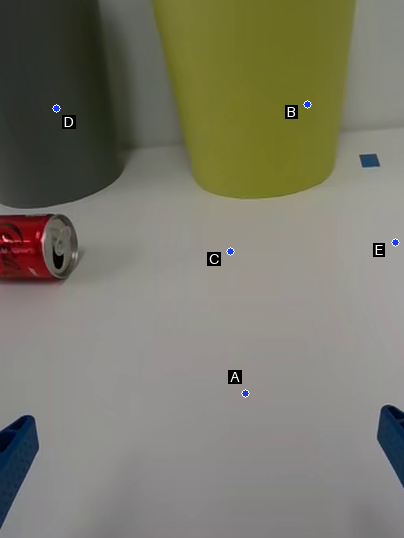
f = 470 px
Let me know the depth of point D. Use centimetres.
46.7 centimetres, roughly.
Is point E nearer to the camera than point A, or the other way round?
That's point A.
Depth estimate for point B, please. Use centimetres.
It's roughly 41.7 centimetres from the lens.
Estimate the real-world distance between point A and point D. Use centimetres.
roughly 35.2 centimetres
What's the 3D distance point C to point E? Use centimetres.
roughly 13.3 centimetres
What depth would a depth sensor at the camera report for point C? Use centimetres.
It's about 39.3 centimetres away.
